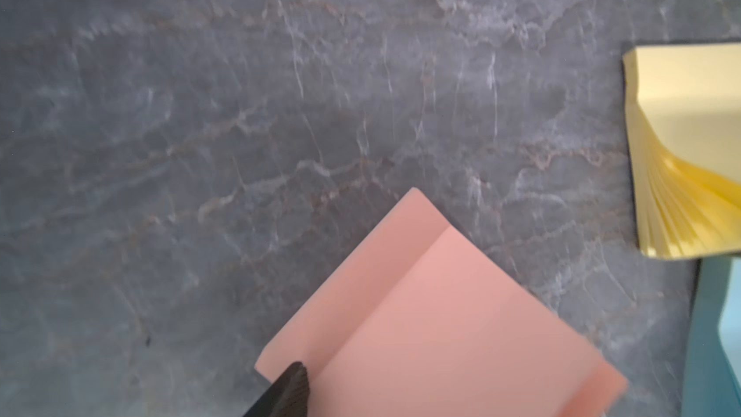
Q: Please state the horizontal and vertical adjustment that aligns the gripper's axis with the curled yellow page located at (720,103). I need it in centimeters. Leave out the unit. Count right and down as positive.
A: 12.4, -7.2
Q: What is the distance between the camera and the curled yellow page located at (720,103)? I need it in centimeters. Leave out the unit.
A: 11.4
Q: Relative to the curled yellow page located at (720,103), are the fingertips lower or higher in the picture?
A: lower
